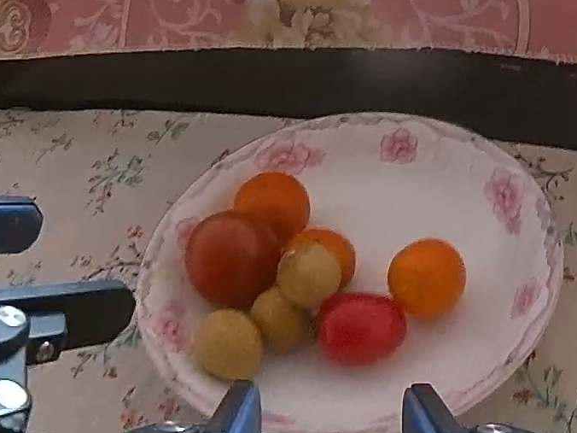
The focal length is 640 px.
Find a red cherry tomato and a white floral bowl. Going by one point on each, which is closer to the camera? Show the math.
Red cherry tomato: at (363, 329), depth ≈ 24.6 cm
White floral bowl: at (387, 183), depth ≈ 31.9 cm
Compare the depths: 24.6 < 31.9
Answer: red cherry tomato
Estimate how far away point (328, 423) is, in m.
0.229
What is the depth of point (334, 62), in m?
0.344
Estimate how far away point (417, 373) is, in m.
0.249
